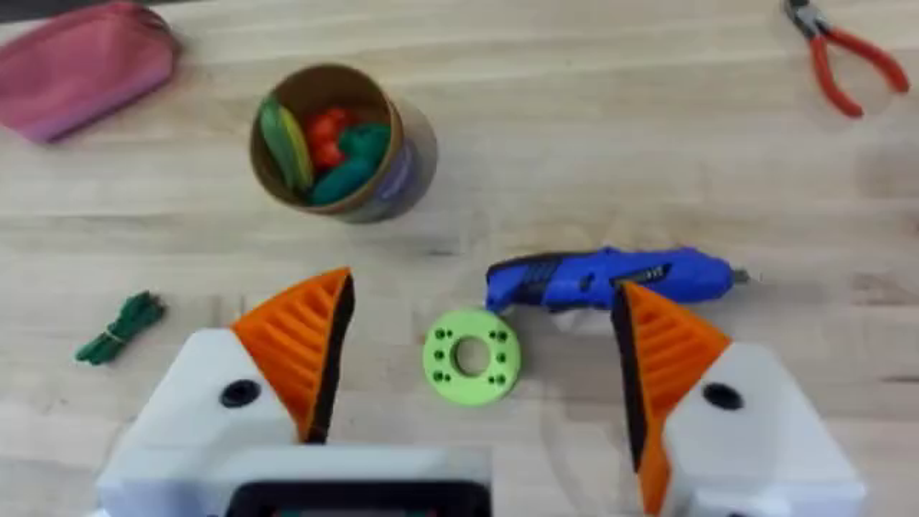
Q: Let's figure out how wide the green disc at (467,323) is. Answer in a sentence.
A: My estimate is 0.089 m.
